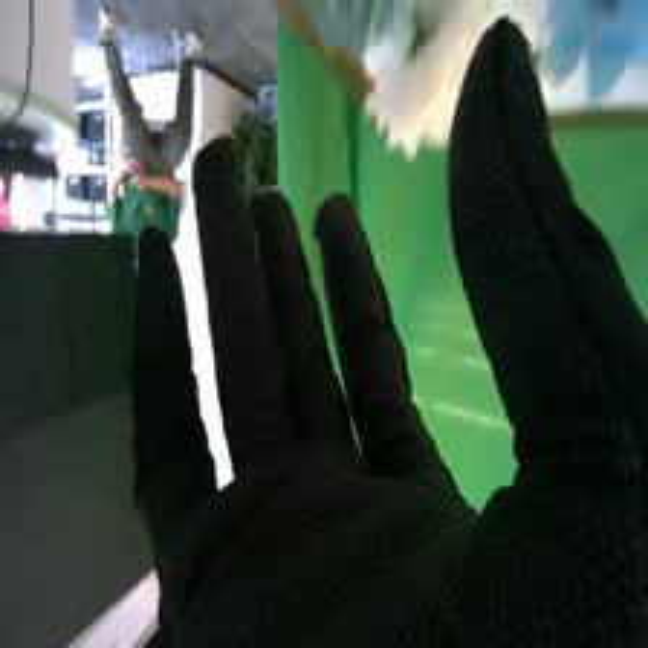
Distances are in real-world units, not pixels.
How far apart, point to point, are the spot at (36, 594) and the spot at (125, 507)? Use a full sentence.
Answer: Taking depth into account, the spot at (36, 594) and the spot at (125, 507) are 11.1 cm apart.
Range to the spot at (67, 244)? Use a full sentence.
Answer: The picture puts the spot at (67, 244) at a depth of 45.0 cm.
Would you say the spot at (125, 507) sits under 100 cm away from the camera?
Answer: yes
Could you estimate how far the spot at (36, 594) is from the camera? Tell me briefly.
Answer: The camera depth at the spot at (36, 594) is 39.7 cm.
